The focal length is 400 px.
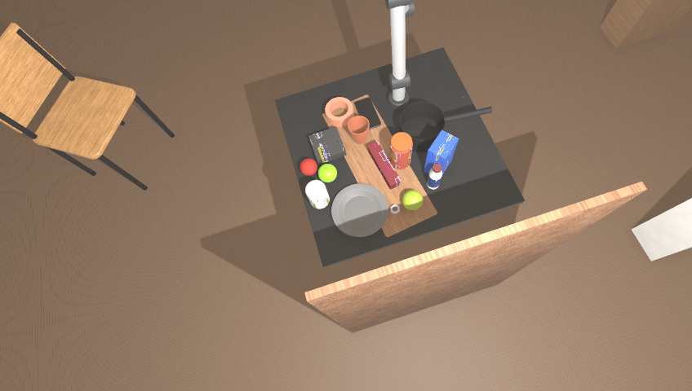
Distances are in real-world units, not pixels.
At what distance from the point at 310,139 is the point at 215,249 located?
105.4 cm

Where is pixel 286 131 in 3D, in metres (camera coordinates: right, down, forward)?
(-0.246, -0.263, 1.636)

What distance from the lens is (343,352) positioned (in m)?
1.987

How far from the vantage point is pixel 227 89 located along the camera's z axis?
2.671 meters

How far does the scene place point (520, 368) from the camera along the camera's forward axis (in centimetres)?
188.8

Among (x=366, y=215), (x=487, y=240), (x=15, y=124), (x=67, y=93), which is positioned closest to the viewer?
(x=487, y=240)

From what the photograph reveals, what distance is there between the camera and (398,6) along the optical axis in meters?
1.245

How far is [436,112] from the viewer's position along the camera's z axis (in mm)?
1533

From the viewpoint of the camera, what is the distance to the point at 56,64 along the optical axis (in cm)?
209.7

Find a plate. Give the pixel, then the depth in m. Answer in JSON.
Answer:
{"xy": [360, 210], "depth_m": 1.472}

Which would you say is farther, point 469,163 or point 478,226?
point 478,226

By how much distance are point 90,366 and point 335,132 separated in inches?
70.83

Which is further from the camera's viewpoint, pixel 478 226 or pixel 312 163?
pixel 478 226

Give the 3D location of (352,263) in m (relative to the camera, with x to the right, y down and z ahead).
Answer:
(0.033, 0.368, 2.151)

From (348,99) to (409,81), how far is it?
0.261 metres

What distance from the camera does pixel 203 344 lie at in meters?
2.065

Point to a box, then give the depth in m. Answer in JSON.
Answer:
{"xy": [383, 164], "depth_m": 1.494}

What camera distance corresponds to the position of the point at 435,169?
1360 mm

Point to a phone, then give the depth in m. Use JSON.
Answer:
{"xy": [368, 112], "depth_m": 1.624}

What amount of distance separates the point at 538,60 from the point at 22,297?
11.098 feet
